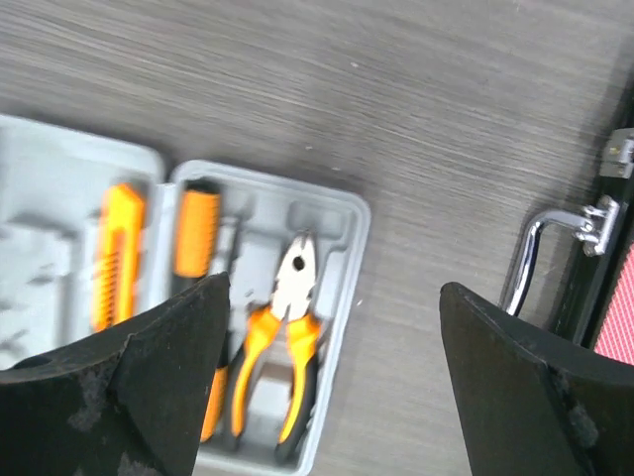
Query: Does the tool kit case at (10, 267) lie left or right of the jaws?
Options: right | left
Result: left
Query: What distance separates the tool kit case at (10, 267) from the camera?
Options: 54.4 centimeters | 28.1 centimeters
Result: 28.1 centimeters
